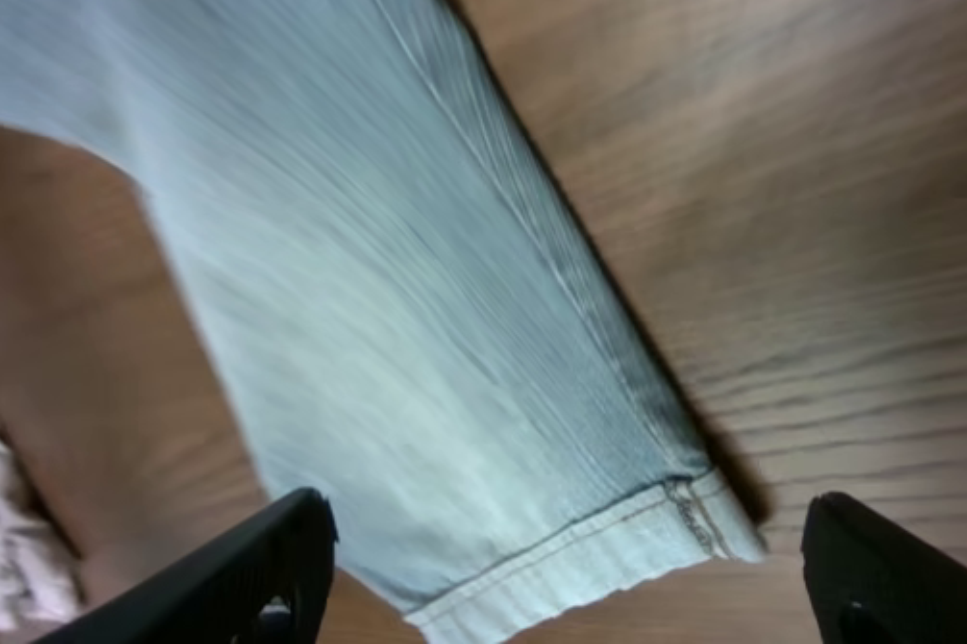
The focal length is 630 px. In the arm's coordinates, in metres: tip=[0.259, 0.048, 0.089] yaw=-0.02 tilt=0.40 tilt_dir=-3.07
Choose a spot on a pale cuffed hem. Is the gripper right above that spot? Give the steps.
Pale cuffed hem: pixel (677, 525)
Going straight down, the gripper lands at: (708, 266)
Error right in the picture ≈ 0.001 m
Error up in the picture ≈ -0.096 m
Picture right, in the arm's axes = (cos(yaw), sin(yaw)) = (cos(-0.02), sin(-0.02)) = (1.000, -0.020)
Picture up, in the arm's axes = (-sin(yaw), cos(yaw)) = (0.020, 1.000)
Move = error right × picture right + error up × picture up = 0.001 × (1.000, -0.020) + (-0.096) × (0.020, 1.000) = (-0.001, -0.096) m
Target = tip + move = (0.259, 0.048) + (-0.001, -0.096) = (0.258, -0.048) m
Length of the move = √((-0.001)² + (-0.096)²) = 0.096 m
Lined up (within 0.02 m)? 0.096 ≥ 0.02, so no
